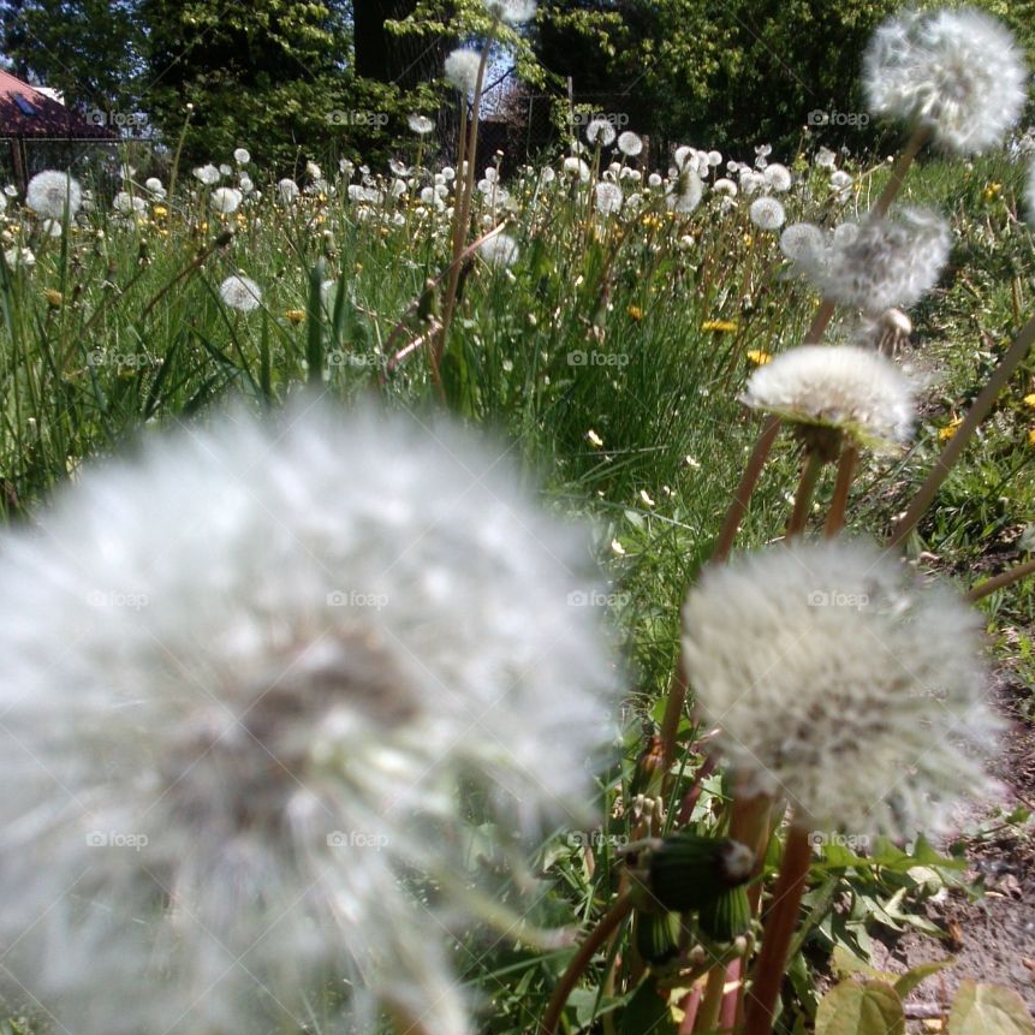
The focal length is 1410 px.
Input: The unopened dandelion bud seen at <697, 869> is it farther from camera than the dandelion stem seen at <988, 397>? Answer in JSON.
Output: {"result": false}
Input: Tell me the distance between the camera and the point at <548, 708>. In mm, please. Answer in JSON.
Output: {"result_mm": 217}
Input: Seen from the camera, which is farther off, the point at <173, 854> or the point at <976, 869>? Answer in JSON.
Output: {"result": "point at <976, 869>"}
